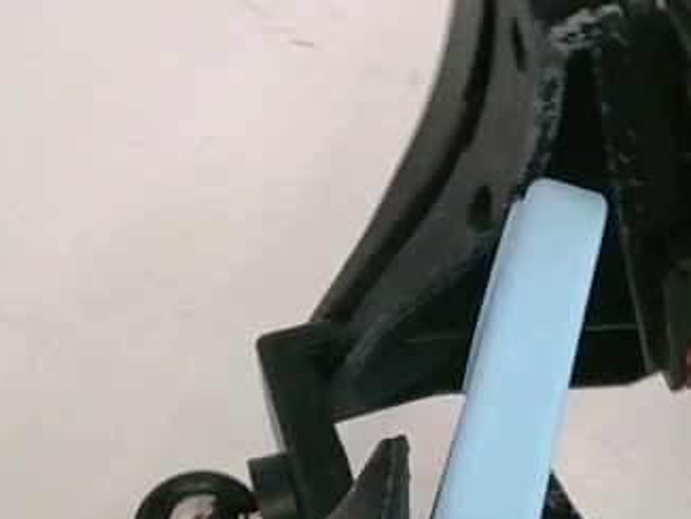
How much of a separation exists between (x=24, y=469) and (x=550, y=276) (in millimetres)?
320

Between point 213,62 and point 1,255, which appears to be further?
point 213,62

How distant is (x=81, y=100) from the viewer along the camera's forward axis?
0.462 meters

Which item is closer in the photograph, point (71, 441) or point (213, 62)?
point (71, 441)

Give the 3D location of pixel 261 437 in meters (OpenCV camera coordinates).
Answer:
(-0.036, 0.078, 0.365)

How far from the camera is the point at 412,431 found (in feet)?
1.183

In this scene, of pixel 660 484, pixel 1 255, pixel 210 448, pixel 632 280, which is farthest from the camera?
pixel 1 255

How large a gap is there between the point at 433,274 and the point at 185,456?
22.4 cm

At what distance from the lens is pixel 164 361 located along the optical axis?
0.387 m

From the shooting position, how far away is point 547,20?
4.72 inches

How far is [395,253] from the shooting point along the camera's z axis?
0.616 ft

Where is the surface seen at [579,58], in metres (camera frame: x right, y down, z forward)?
(0.034, -0.029, 0.121)

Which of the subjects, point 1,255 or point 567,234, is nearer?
point 567,234

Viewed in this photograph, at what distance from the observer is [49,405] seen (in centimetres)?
38.1

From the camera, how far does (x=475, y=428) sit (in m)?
0.096

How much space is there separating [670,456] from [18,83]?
375 mm

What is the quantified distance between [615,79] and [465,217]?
0.049m

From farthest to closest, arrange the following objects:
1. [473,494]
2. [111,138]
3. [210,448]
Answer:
[111,138] > [210,448] > [473,494]

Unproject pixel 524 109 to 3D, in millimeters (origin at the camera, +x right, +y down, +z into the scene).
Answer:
(29, -24, 135)

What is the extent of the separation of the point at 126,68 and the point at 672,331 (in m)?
0.377

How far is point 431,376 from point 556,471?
18.9 cm

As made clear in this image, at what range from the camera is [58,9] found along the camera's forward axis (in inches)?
19.43

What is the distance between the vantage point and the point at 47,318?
402mm
